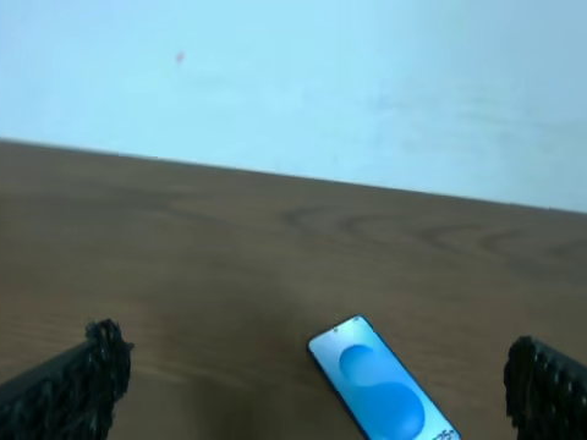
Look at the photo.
Camera distance of the surface at (29, 20)? [millimeters] Format: JSON
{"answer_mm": 521}
Looking at this photo, what's the depth of the surface at (547, 171)? [millimeters] Format: JSON
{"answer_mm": 590}
Tell me by how much the surface at (409, 171) is farther from the camera than the surface at (575, 45). [millimeters] Format: JSON
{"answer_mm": 138}
Estimate depth: the surface at (243, 69). [millimeters] Format: JSON
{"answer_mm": 532}
